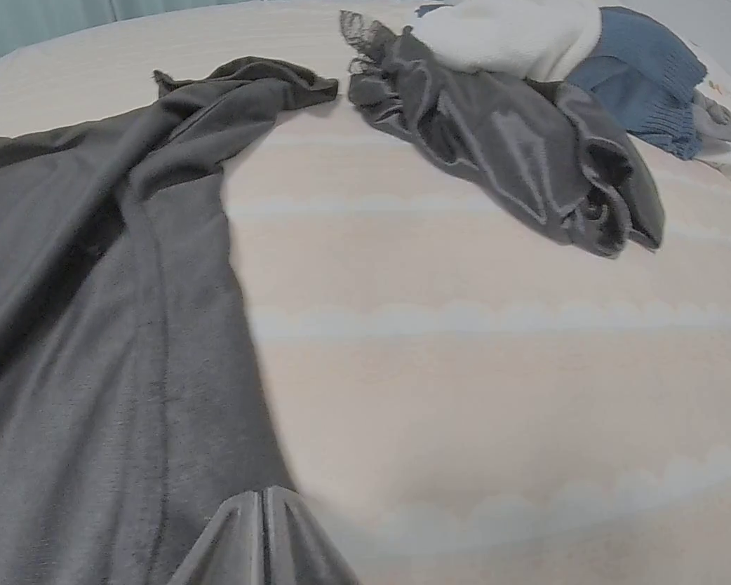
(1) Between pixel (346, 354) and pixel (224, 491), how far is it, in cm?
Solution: Around 6.3cm
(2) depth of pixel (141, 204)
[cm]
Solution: Around 16.0cm
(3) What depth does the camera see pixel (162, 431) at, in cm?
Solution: Around 9.1cm
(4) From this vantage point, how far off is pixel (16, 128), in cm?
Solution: Around 25.0cm
